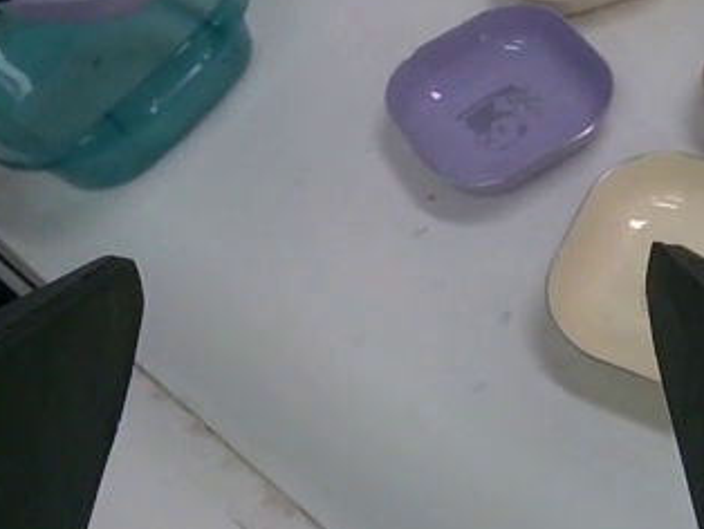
### If the photo were flipped horizontally, which side would the purple plate at (496, 99) be on, right or left?
Options: left | right
left

### With the camera held level facing south, which way from centre lies the purple plate at (496, 99), east or west?
Options: west | east
west

